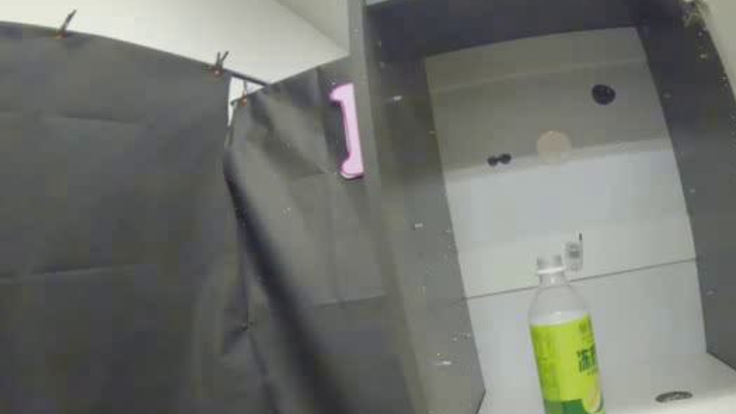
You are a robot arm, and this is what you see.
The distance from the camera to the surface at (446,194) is 28 inches.
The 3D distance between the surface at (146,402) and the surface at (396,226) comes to 33 inches.
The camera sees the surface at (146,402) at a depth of 34 inches.
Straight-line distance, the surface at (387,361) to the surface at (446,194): 22 inches.
